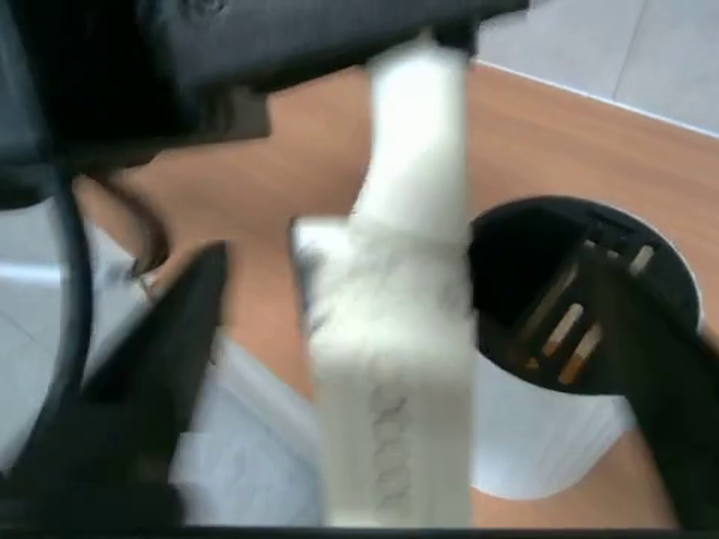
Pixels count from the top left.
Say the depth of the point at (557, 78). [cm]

Somewhere near 74.3 cm.

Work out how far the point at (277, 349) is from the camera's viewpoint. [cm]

Maybe 53.5 cm.

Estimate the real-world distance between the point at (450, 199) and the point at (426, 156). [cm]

1.2 cm

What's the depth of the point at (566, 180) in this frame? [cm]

Around 64.1 cm.

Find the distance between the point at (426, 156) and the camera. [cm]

The depth is 11.9 cm.

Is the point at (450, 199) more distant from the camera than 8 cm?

Yes

